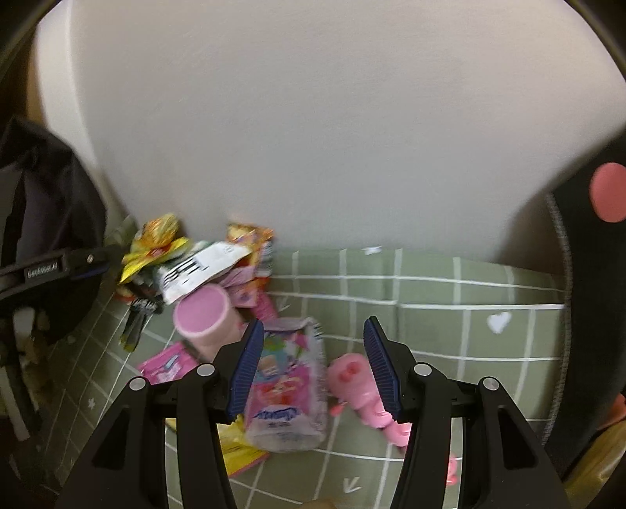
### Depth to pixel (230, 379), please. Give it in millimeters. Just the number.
73

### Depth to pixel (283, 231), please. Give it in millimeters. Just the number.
210

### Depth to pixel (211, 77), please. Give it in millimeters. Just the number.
119

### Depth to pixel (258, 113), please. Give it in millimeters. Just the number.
139

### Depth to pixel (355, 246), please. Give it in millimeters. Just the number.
198

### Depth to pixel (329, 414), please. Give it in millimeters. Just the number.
155

